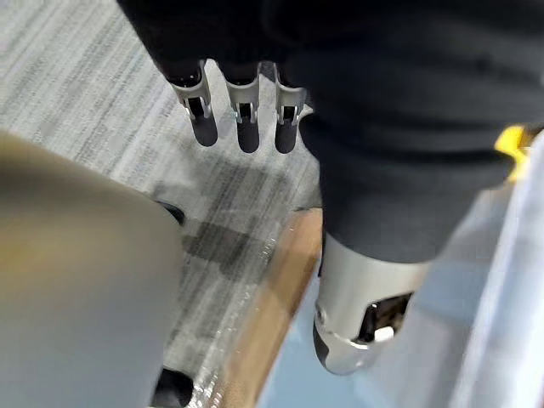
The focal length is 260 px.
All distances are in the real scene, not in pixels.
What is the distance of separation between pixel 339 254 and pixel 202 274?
1.611 feet

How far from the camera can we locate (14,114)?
503 millimetres

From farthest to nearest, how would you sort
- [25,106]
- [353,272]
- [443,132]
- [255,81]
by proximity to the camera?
1. [25,106]
2. [255,81]
3. [353,272]
4. [443,132]

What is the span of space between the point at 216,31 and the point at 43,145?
0.63m

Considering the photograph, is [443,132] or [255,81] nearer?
[443,132]

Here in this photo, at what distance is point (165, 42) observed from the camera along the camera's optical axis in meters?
0.08

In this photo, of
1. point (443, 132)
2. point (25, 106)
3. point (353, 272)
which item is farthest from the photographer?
point (25, 106)

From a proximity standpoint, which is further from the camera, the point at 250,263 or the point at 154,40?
the point at 250,263

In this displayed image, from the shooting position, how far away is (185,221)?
0.53 m

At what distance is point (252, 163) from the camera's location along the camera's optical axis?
1.865 ft

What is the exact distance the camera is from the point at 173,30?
0.07 meters

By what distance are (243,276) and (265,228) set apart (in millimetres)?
113

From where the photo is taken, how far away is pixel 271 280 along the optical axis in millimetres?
558

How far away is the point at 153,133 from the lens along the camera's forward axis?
1.780ft

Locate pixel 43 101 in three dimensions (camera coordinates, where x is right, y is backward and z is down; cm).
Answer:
(-47.2, -51.6, -22.0)

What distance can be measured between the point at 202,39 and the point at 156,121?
548mm

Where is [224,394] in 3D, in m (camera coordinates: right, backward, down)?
(-0.108, -0.520, 0.371)

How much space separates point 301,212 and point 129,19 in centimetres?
52.2

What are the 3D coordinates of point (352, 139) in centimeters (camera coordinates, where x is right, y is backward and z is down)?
(1.8, -6.3, -1.7)

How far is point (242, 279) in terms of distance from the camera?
54.6 cm

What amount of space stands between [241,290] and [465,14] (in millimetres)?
550

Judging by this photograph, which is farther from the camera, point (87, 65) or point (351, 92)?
point (87, 65)

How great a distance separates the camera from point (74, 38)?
54.0 cm
